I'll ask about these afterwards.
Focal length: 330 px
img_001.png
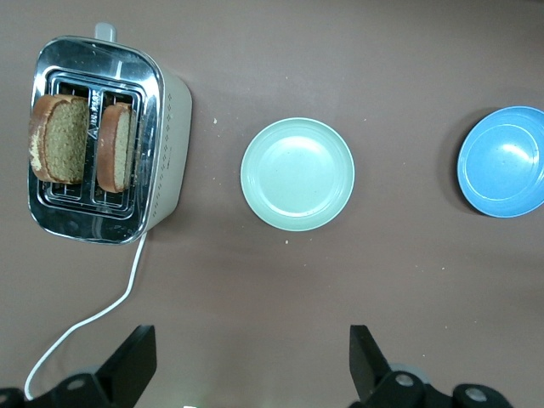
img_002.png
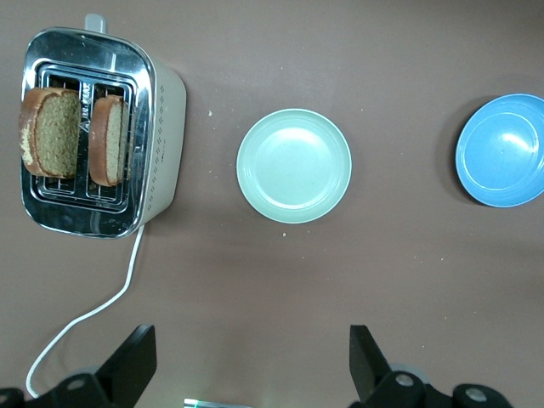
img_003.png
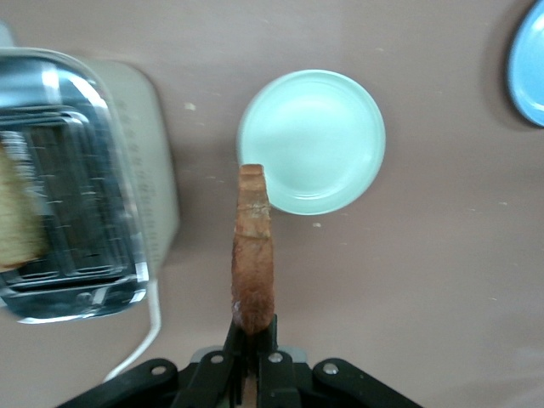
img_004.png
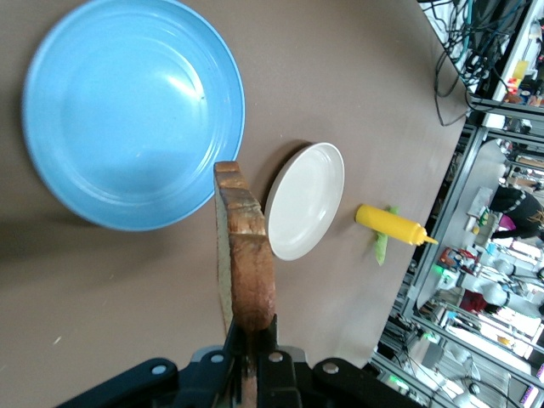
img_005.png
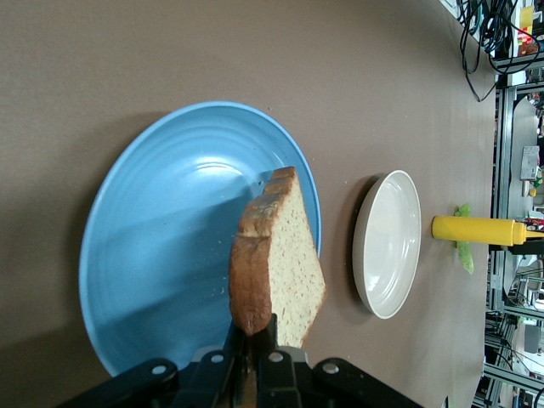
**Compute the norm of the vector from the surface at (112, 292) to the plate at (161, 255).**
3.6 centimeters

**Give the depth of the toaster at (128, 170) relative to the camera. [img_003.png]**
29.0 centimeters

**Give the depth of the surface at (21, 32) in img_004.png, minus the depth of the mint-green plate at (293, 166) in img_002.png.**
-36.4 centimeters

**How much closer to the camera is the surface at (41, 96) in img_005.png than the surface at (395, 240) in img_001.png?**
46.9 centimeters

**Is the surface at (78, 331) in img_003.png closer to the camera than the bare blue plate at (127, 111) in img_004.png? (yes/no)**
no

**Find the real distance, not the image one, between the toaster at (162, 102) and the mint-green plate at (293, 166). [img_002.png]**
24.8 centimeters

